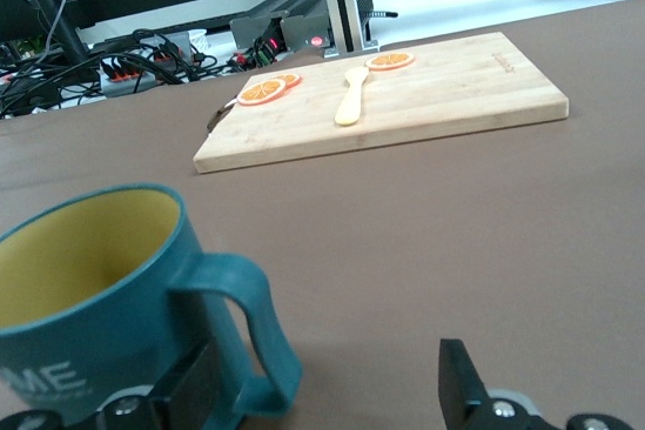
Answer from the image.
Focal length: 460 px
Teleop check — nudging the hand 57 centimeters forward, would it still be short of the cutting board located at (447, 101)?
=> no
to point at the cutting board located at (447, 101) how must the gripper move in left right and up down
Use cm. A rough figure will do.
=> 9 right and 13 up
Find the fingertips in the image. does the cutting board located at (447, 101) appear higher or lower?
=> higher
